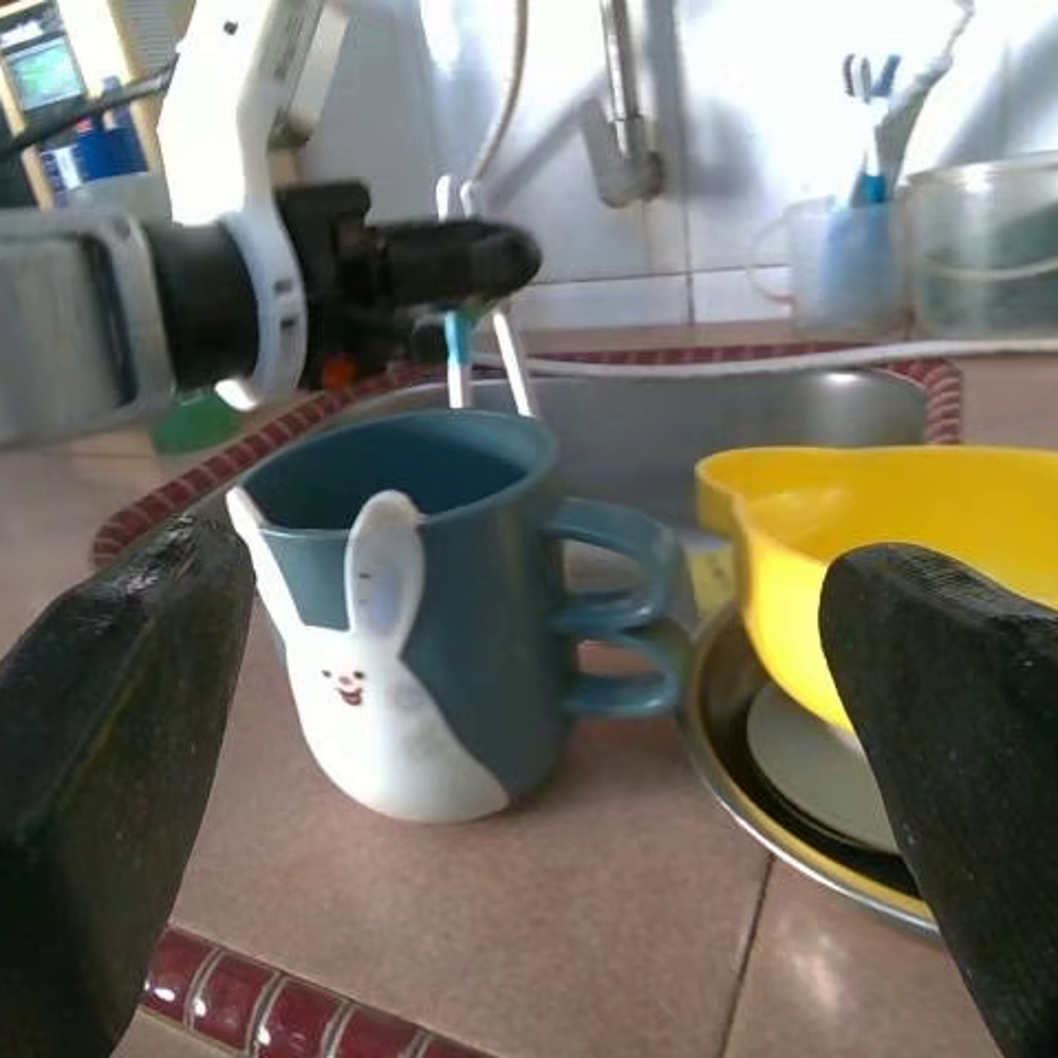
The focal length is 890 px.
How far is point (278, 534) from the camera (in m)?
0.193
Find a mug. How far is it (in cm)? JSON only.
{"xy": [404, 534], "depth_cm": 18.4}
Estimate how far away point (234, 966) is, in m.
0.211
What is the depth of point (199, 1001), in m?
0.207
